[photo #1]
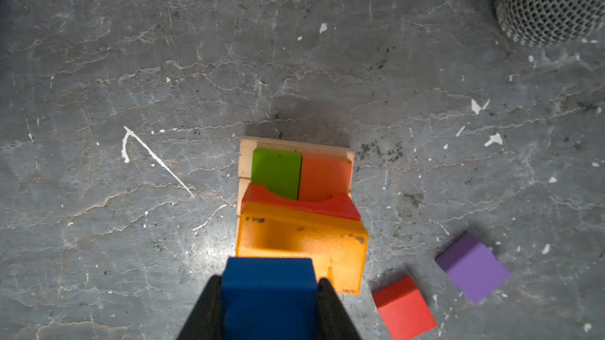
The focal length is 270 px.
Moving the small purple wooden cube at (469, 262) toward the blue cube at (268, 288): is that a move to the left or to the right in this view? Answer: left
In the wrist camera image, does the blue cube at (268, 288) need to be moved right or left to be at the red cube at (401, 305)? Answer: right
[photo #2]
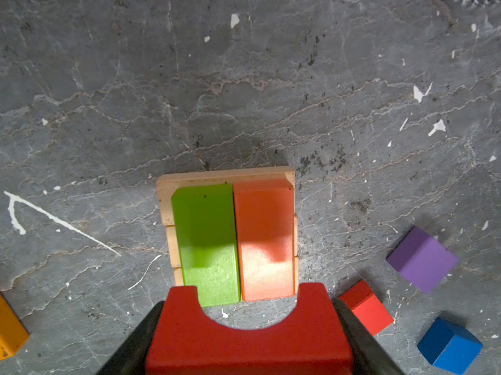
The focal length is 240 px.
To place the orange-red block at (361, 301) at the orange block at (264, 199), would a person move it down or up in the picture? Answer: up
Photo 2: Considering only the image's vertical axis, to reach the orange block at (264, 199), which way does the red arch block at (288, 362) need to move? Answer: up
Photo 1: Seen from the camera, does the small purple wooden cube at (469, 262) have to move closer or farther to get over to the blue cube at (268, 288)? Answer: closer
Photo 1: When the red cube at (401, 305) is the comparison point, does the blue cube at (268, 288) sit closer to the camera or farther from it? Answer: closer
